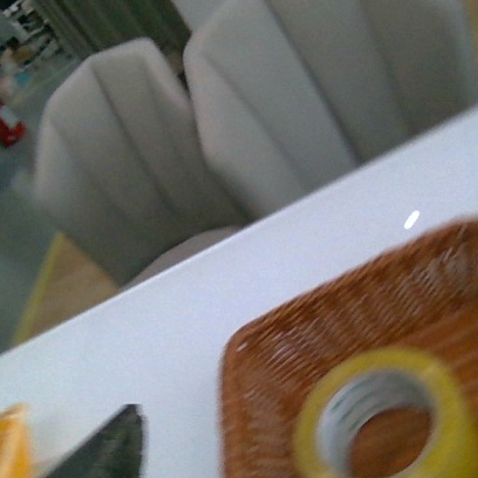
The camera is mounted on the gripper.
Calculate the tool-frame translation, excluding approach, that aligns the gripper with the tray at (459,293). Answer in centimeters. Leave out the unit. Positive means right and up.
13.3, -14.4

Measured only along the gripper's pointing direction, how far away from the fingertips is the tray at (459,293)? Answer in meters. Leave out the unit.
0.303

